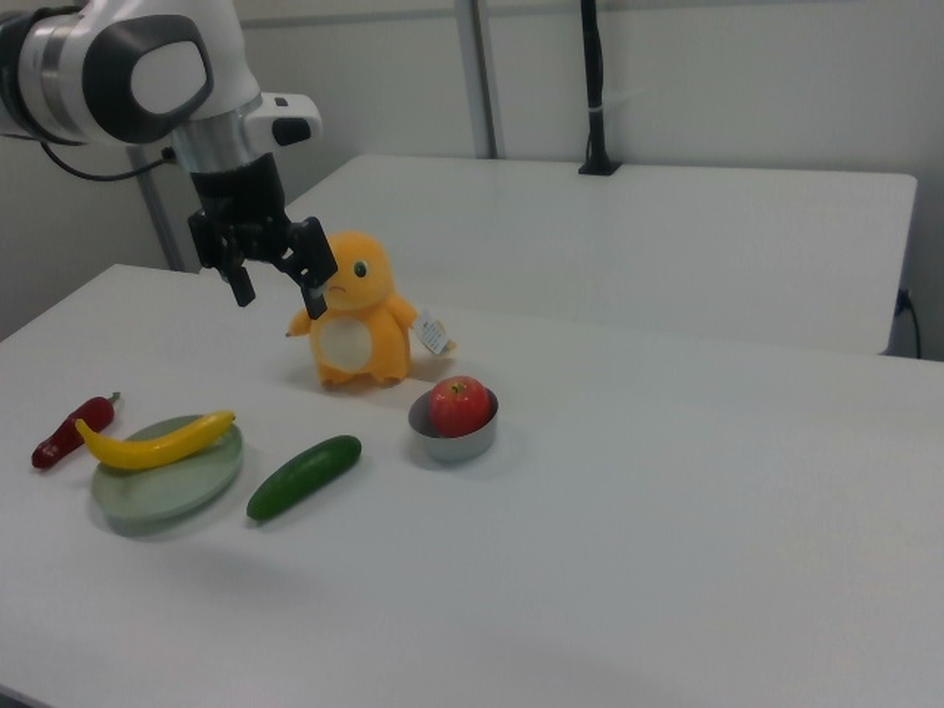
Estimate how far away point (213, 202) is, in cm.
79.6
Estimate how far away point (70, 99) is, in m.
0.648
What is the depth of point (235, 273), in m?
0.899
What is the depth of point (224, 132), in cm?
75.1
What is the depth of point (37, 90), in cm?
66.1
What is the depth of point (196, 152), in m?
0.759
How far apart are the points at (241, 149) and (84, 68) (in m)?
0.155
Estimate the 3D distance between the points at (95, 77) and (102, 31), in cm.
3.4
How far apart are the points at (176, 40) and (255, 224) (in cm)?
19.9
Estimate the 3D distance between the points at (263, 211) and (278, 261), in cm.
5.2
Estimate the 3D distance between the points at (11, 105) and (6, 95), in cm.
0.8
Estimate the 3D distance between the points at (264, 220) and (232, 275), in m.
0.101
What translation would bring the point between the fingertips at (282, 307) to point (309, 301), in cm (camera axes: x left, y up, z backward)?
-3.5, 0.3, 4.3
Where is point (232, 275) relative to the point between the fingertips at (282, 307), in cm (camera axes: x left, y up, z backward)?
4.9, 3.2, 0.6
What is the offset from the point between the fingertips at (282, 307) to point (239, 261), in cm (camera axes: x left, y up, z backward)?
4.3, 4.6, 0.1
